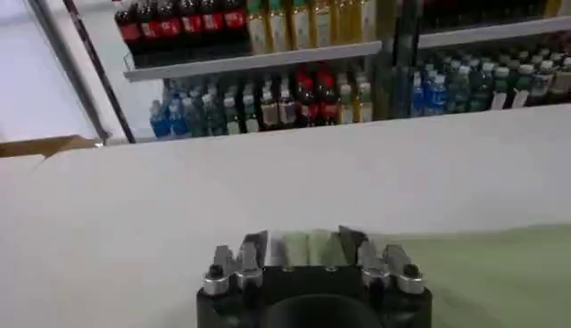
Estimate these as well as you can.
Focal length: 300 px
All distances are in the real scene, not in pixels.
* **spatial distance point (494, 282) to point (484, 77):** 1096 mm
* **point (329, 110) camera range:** 1104 mm
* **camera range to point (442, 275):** 198 mm
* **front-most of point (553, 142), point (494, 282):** point (494, 282)
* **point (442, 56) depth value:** 1172 mm
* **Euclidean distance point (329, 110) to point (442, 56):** 520 mm
